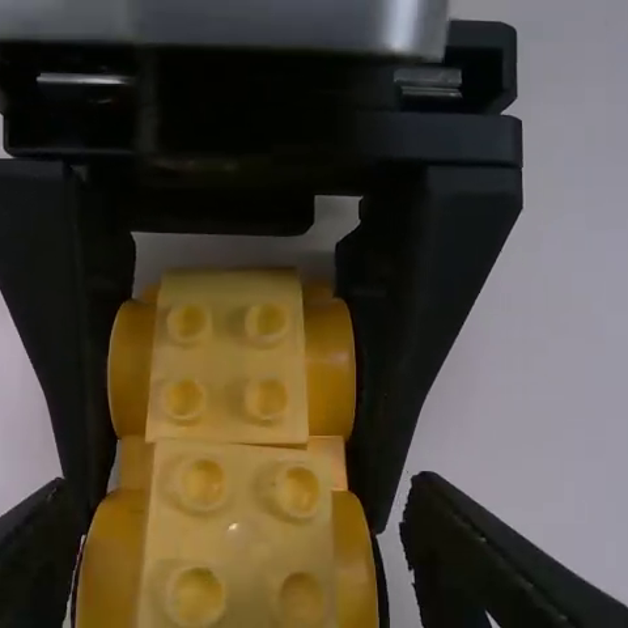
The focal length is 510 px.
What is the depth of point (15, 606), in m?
0.073
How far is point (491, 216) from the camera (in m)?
0.090
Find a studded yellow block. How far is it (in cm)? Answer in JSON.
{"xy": [238, 535], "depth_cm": 8.7}
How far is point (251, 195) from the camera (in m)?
0.130
